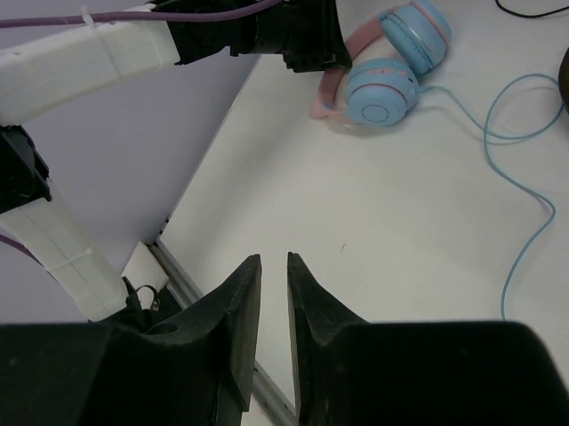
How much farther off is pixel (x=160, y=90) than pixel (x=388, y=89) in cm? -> 31.9 centimeters
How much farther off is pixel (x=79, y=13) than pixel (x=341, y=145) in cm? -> 9.9 centimeters
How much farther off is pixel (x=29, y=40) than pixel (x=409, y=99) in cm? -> 16.4 centimeters
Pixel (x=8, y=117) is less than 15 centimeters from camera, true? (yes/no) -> no
